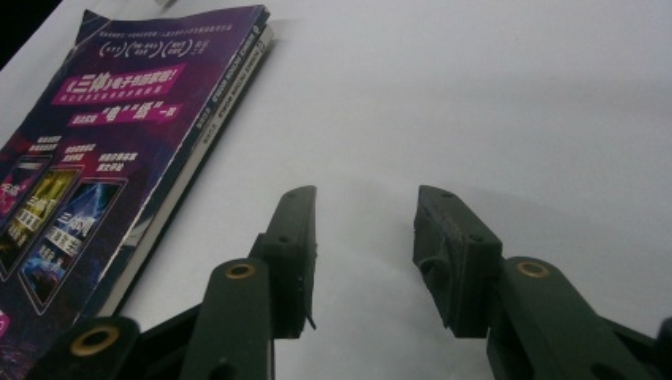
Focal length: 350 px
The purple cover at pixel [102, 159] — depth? 19.2 centimeters
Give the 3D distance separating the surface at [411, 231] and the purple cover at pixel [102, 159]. 17.6 centimeters
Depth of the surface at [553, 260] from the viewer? 9.9 centimeters
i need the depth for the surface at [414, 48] 15.6 centimeters
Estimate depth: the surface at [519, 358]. 6.2 centimeters
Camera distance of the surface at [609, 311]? 8.9 centimeters
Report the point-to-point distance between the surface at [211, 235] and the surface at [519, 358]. 13.0 centimeters
